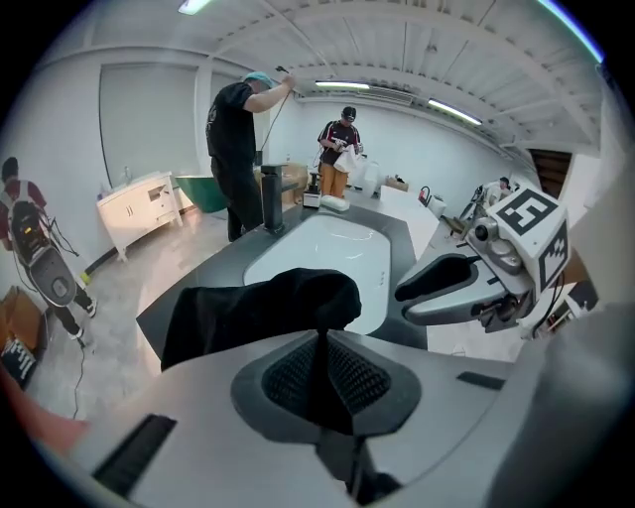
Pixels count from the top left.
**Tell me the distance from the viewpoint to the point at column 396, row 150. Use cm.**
Somewhere near 329 cm.

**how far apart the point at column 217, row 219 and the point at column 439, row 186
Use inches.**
approx 206 in

